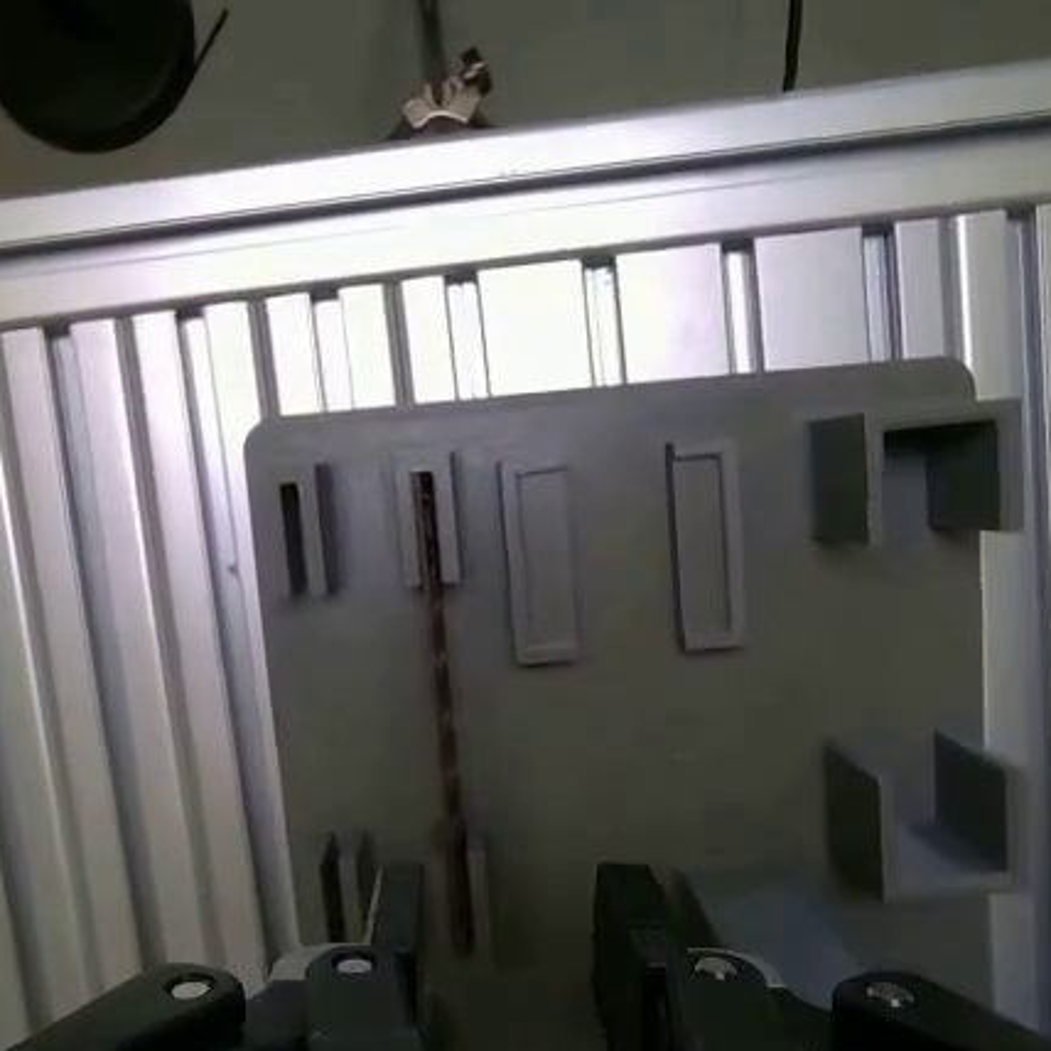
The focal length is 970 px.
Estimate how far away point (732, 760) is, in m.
0.282
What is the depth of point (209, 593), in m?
0.290
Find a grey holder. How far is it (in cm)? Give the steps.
Location: (890, 853)
Edge pixels: (825, 821), (1016, 812)
Apparent size = √((1016 - 825)² + (821 - 812)²) = 191 px
Actual size ≈ 5.0 cm
Depth = focal length × actual size / apparent size = 970 × 5.0 / 191 = 25.4 cm
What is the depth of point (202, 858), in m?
0.299
